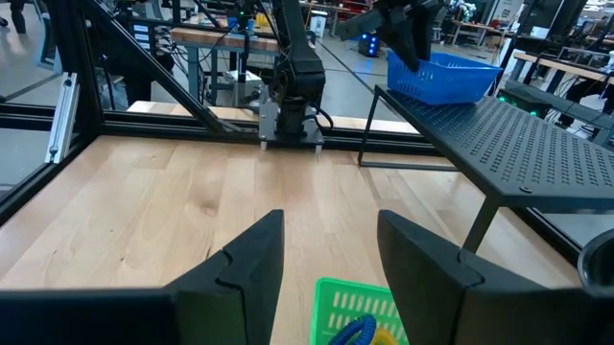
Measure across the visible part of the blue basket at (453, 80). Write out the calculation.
Physical span ≈ 15.6 cm
Opposite edges: (387, 78), (493, 80)
Span in pixels = √((493 - 387)² + (80 - 78)²) = 106 px
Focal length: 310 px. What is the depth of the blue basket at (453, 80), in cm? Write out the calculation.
Depth = focal length × physical span / span in pixels = 310 × 15.6 / 106 = 45.6 cm
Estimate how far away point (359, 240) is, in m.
0.411
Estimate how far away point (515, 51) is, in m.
3.387
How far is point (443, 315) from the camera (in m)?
0.067
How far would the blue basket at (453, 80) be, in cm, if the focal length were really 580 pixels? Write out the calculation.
Depth = focal length × physical span / span in pixels = 580 × 15.6 / 106 = 85.4 cm
